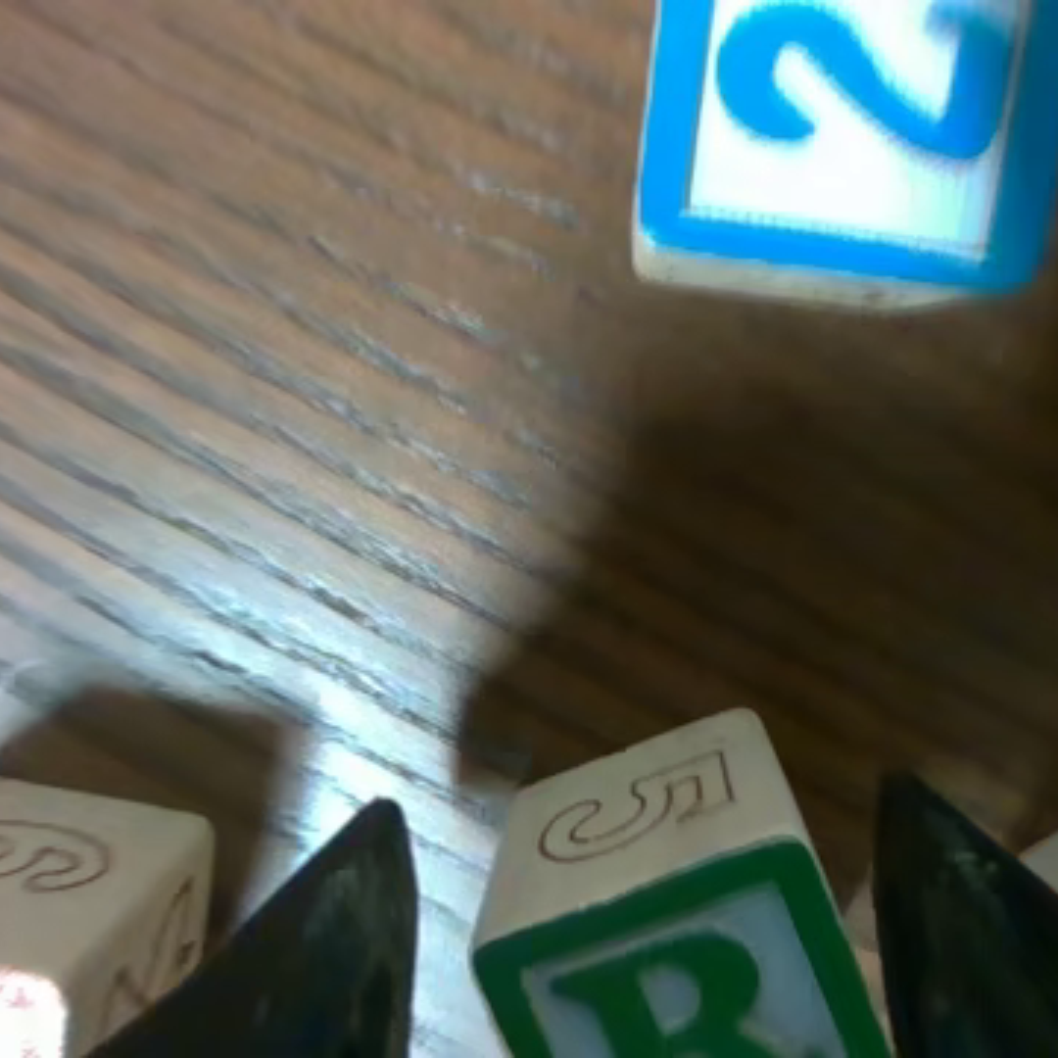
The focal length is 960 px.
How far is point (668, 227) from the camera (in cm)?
6.9
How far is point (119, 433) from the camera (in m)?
0.10
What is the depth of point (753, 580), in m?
0.10
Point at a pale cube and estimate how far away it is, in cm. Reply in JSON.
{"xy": [662, 944], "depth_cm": 7.7}
